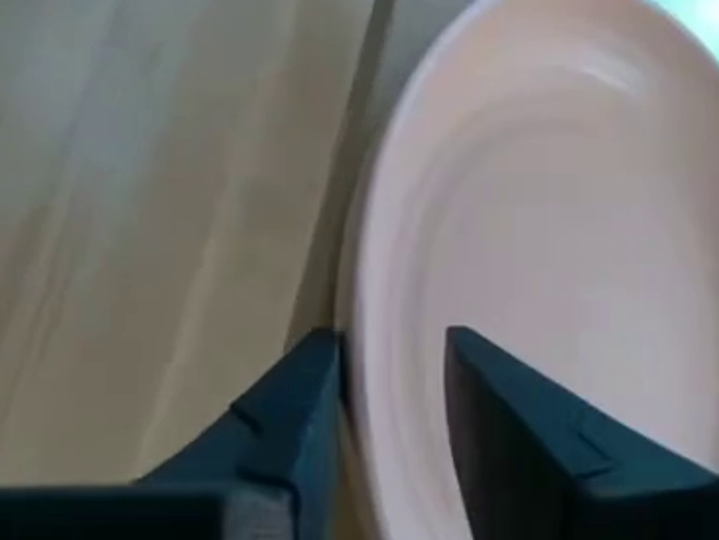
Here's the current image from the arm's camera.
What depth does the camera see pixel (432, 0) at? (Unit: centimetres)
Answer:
~16.9 cm
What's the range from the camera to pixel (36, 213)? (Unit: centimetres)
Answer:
~23.9 cm
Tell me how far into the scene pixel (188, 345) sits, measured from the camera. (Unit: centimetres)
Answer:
~26.8 cm
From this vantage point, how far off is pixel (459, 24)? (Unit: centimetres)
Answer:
~14.3 cm
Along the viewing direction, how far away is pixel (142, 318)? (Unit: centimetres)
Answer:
~25.8 cm
